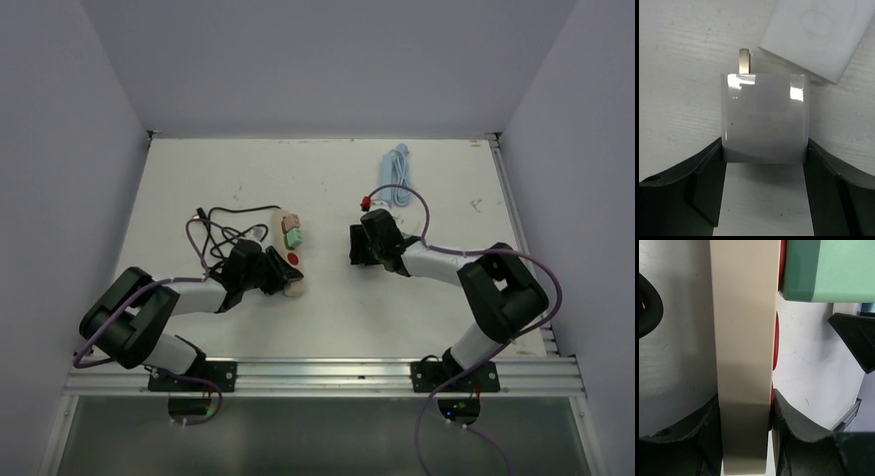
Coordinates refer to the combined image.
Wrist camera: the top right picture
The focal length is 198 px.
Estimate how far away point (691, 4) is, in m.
0.146
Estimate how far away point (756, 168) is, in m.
0.166
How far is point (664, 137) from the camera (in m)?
0.171
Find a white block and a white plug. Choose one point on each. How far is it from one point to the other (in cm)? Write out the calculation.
White block: at (821, 30), depth ≈ 10.8 cm
White plug: at (764, 118), depth ≈ 12.1 cm
Gap in the image plane ≈ 5.7 cm
Depth gap = 12.1 - 10.8 = 1.3 cm
Distance = √(gap in the image plane² + depth gap²) = √(5.7² + 1.3²) = 5.8 cm
